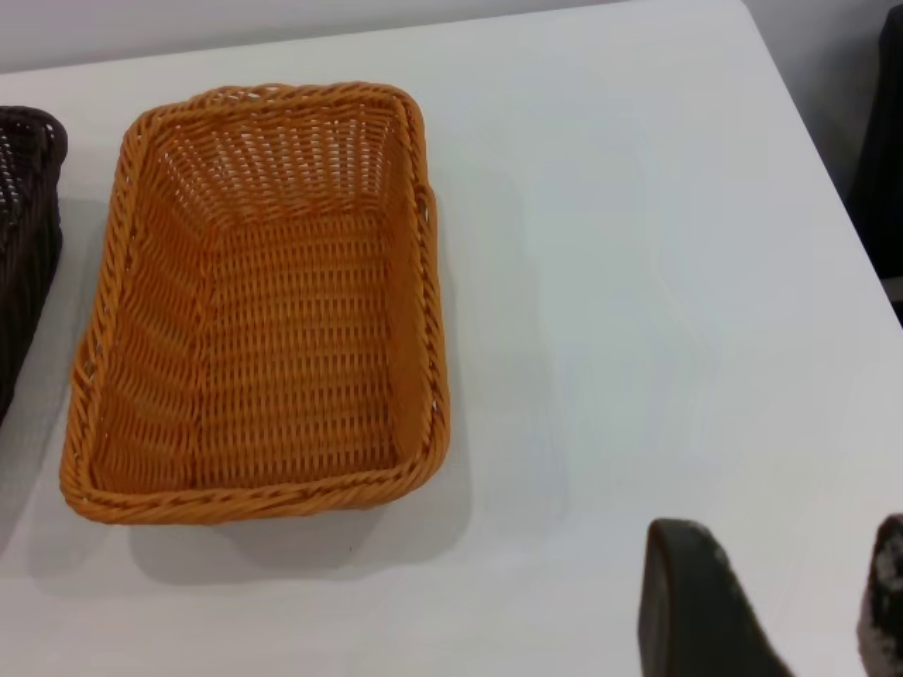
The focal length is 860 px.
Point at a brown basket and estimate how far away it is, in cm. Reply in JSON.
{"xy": [258, 373], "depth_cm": 54.3}
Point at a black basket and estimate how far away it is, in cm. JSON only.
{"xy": [33, 137], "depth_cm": 57.8}
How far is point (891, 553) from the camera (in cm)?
11.8
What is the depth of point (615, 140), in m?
0.64
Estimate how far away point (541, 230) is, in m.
0.60
